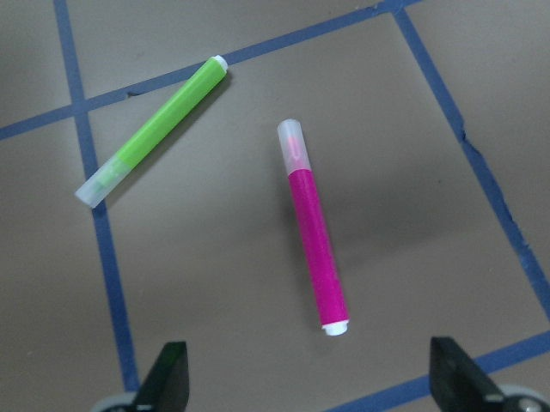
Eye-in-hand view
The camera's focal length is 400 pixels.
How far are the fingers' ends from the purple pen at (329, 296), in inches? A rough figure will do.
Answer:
about 3 in
